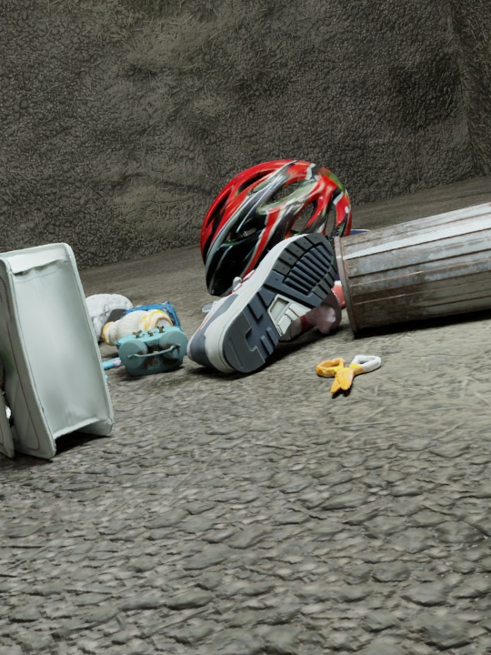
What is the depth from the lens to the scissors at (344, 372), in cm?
82.8
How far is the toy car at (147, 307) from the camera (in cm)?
131.2
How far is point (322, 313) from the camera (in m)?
1.063
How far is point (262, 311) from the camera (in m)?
0.982
